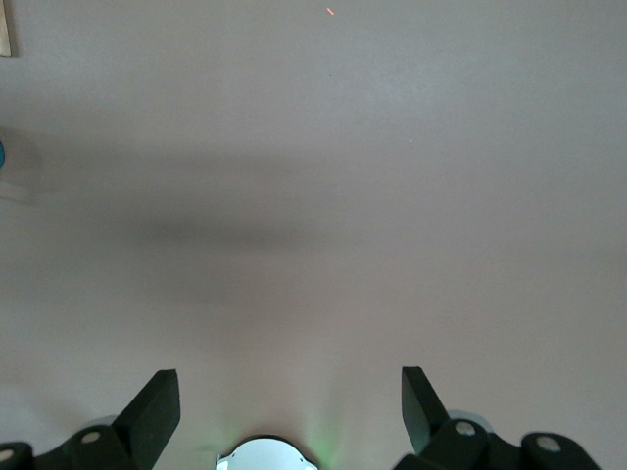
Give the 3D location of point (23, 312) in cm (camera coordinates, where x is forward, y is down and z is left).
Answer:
(61.6, 12.5, 48.1)

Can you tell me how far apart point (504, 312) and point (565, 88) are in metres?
0.336

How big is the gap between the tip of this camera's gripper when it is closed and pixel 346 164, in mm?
408

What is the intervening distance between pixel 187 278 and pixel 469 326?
0.457m

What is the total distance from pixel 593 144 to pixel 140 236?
2.180 feet

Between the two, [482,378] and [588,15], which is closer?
[588,15]

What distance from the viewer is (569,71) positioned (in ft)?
1.615

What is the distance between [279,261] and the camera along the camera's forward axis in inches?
22.91

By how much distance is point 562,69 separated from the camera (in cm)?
49.2

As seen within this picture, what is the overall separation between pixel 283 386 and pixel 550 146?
0.557m

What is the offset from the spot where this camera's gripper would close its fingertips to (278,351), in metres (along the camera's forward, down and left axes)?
(0.467, 0.131, 0.051)

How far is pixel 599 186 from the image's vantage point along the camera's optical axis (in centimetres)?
53.7

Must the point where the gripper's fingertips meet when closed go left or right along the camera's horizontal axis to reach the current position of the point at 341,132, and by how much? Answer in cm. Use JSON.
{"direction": "right", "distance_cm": 4.6}

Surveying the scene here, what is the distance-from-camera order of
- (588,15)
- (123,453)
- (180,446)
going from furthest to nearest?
(180,446)
(588,15)
(123,453)

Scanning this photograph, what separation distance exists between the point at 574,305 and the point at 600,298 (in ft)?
0.129

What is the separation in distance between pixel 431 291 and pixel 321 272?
0.175 metres

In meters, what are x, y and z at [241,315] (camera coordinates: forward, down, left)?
(0.611, 0.128, 0.120)

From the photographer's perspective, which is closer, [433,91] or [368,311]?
[433,91]

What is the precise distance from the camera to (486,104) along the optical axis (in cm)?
50.6

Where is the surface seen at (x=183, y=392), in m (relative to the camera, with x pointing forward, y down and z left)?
(0.660, 0.273, 0.231)

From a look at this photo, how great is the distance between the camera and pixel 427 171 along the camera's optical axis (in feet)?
1.757

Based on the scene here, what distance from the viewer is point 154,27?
19.07 inches

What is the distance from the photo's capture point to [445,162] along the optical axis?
0.531 metres

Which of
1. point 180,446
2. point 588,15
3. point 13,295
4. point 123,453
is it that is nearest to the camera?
point 123,453

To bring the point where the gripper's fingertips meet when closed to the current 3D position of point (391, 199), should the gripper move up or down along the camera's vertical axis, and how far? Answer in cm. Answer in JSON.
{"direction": "up", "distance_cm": 11.4}

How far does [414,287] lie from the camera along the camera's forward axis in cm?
59.1

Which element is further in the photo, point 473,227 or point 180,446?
point 180,446
